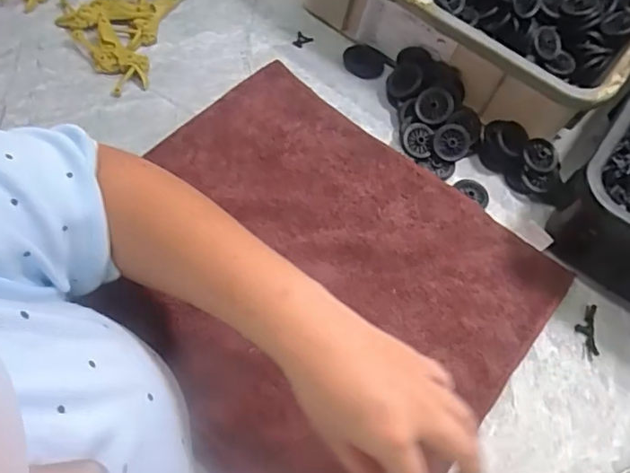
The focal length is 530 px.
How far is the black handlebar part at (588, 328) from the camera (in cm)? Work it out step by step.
Edges: (587, 305), (590, 359)
Real span ≈ 5.0 cm
Span in pixels = √((590 − 587)² + (359 − 305)²) = 54 px
Depth = focal length × real span ÷ span in pixels = 530 × 5.0 ÷ 54 = 49.1 cm
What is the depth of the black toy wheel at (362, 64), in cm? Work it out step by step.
Edges: (342, 62), (386, 62)
Real span ≈ 5.1 cm
Span in pixels = 386 − 342 = 44 px
Depth = focal length × real span ÷ span in pixels = 530 × 5.1 ÷ 44 = 61.4 cm
